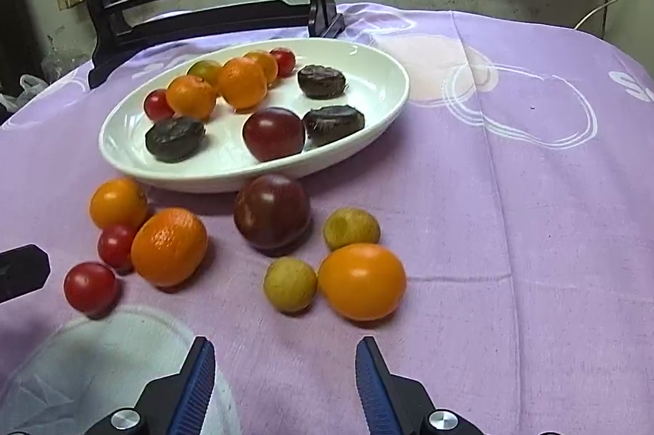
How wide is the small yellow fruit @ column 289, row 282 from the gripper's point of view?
2.4 centimeters
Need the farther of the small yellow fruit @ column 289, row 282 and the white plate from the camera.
the white plate
